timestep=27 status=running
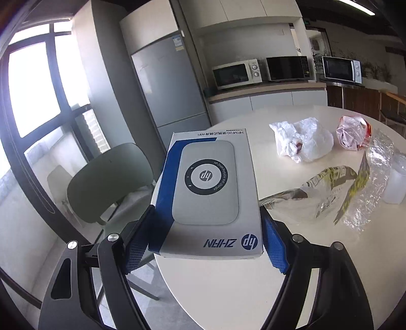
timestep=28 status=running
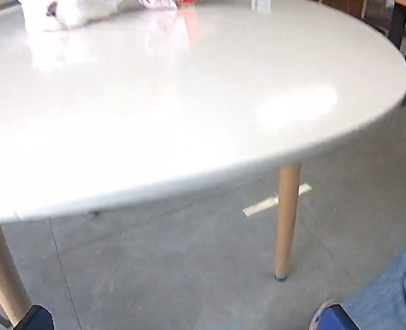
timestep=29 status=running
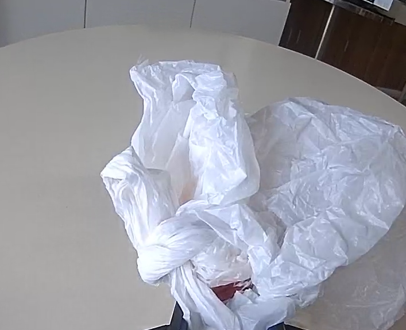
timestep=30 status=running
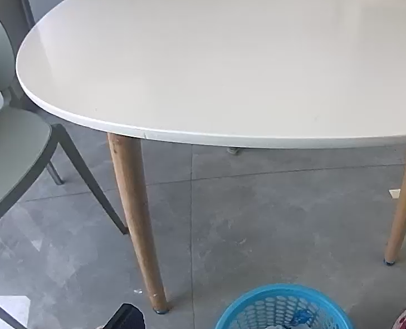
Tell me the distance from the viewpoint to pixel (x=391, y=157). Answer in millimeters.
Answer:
around 1173 millimetres
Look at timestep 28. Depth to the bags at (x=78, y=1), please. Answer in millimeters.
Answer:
around 345 millimetres
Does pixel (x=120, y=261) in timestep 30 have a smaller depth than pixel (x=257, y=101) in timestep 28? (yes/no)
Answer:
no
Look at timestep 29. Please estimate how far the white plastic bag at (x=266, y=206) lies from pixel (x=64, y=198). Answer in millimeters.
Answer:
around 176 millimetres
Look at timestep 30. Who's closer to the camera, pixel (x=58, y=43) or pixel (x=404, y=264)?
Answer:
pixel (x=58, y=43)
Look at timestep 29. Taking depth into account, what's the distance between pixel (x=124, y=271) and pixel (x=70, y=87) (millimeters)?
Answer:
around 243 millimetres
